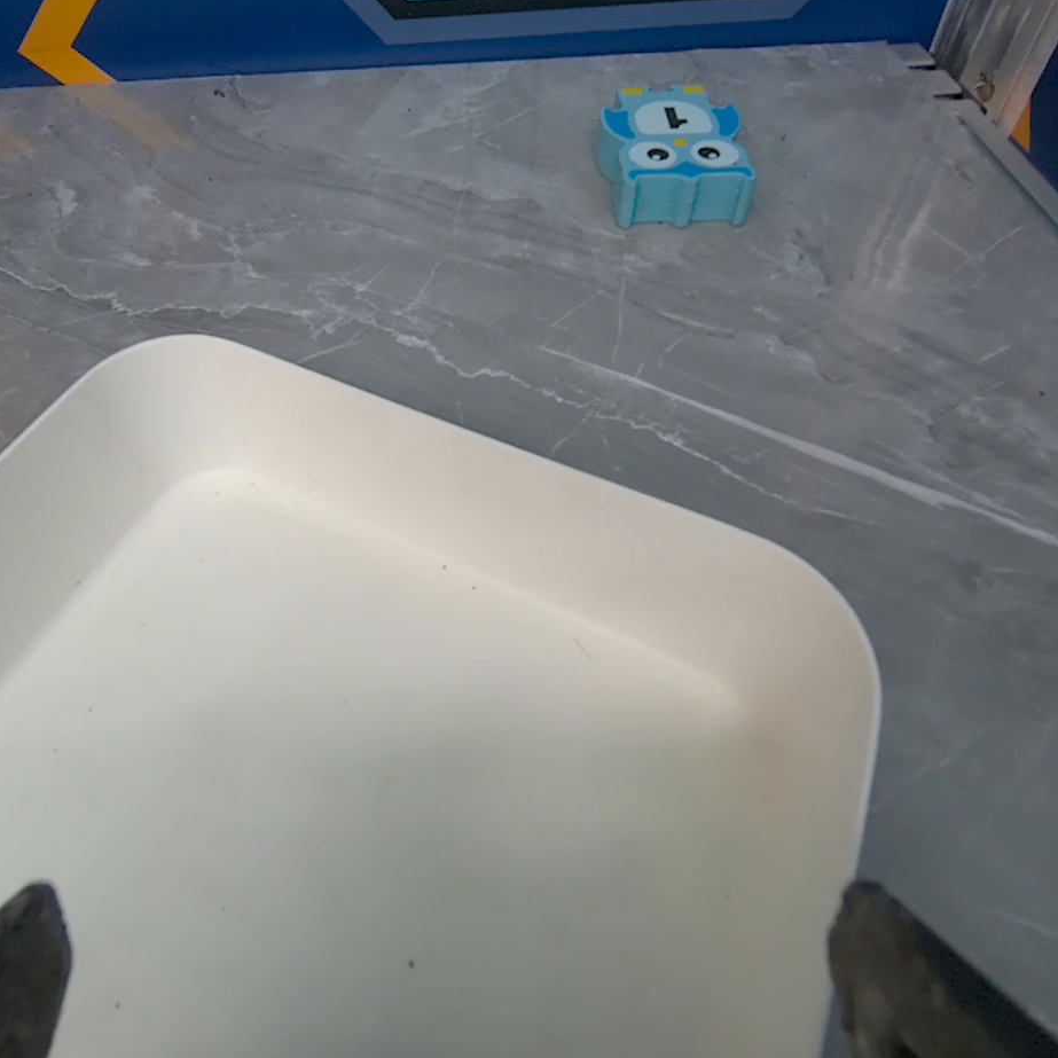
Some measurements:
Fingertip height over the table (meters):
0.066
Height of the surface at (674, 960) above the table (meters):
0.000
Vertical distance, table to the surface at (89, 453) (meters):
0.026
